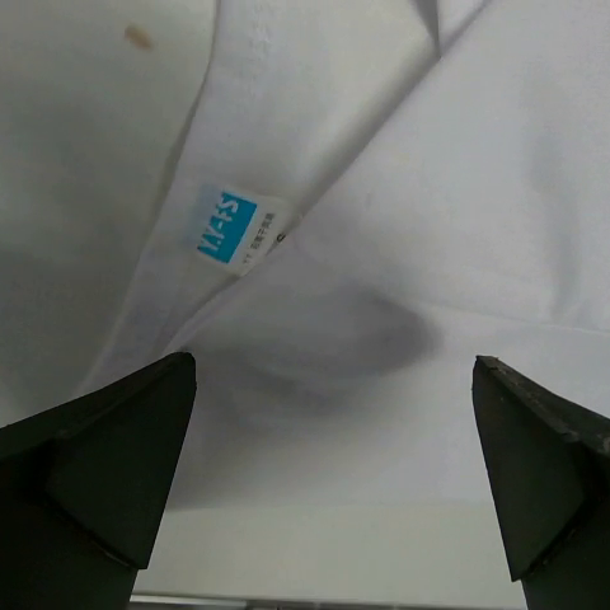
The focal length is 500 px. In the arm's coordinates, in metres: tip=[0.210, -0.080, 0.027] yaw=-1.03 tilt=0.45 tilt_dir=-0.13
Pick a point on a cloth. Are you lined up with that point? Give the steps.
Cloth: pixel (552, 212)
Spot straight below the gripper: (315, 330)
Error right in the image ~ 0.081 m
Error up in the image ~ 0.034 m
Image right, in the arm's axes = (cos(yaw), sin(yaw)) = (cos(-1.03), sin(-1.03)) = (0.515, -0.857)
Image up, in the arm's axes = (-sin(yaw), cos(yaw)) = (0.857, 0.515)
Move = error right * image right + error up * image up = 0.081 * (0.515, -0.857) + 0.034 * (0.857, 0.515) = (0.071, -0.052) m
Target = tip + move = (0.210, -0.080) + (0.071, -0.052) = (0.281, -0.132) m
Distance to move = sqrt(0.071**2 + (-0.052)**2) = 0.088 m
Lined up (within 0.02 m)? 0.088 >= 0.02, so no
